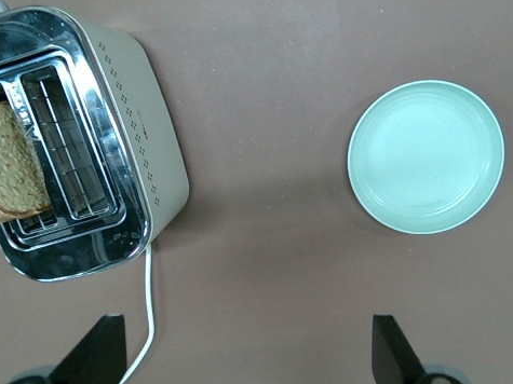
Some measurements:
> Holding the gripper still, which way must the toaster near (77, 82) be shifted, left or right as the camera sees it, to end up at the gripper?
Right
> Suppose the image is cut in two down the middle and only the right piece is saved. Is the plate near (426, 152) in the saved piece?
Yes
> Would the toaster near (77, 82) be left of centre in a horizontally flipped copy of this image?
No
